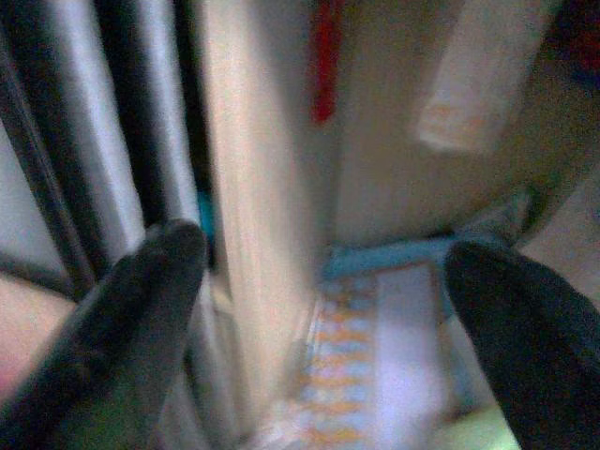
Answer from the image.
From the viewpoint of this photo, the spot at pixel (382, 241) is 856 millimetres away.
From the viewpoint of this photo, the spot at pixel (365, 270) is 842 millimetres away.
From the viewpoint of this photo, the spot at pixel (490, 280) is 81 millimetres away.
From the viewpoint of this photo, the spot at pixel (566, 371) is 60 millimetres away.
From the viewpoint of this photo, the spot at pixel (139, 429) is 67 millimetres away.
